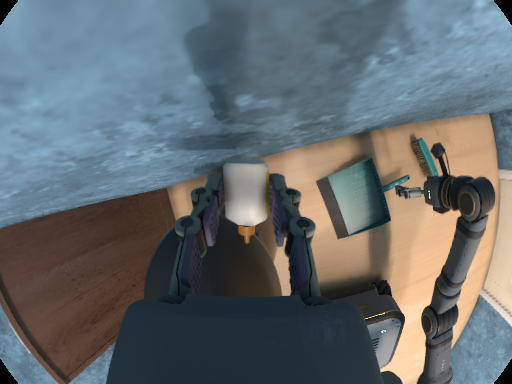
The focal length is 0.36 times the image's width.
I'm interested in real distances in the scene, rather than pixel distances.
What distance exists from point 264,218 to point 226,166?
0.174 feet

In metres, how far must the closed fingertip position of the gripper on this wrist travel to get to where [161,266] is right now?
0.111

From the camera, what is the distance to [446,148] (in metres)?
0.472

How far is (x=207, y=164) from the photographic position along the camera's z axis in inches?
17.81

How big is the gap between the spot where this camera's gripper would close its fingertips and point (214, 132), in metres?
0.103

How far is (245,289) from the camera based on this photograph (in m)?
0.202

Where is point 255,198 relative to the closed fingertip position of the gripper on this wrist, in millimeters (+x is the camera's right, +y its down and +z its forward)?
(7, 2, 5)

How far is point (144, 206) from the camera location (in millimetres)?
618

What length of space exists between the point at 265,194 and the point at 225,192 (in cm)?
3.2

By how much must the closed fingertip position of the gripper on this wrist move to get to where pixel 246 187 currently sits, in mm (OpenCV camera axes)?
(0, -7, 2)

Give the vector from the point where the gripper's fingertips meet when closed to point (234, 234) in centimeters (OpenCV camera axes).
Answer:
(-2.2, 5.5, 10.7)

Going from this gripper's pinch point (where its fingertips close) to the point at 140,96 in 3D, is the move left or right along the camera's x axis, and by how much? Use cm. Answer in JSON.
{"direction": "left", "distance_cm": 5.8}

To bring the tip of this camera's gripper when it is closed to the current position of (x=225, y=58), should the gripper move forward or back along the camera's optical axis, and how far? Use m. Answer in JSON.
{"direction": "back", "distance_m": 0.066}

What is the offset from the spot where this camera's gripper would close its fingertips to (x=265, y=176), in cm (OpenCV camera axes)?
(1.5, -1.5, 0.0)

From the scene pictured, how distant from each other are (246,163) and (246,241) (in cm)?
7.4

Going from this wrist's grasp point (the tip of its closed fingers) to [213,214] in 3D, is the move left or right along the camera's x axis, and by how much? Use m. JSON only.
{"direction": "left", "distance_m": 0.019}

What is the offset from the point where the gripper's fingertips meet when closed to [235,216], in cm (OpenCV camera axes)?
(-0.9, 1.7, 1.2)

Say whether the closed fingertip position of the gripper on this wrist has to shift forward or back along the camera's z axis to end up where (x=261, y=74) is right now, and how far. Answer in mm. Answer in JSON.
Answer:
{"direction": "back", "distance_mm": 40}

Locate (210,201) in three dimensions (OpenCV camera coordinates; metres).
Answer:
(-0.029, 0.006, 0.113)

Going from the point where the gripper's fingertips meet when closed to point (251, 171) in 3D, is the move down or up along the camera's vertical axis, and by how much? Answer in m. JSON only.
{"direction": "up", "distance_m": 0.019}
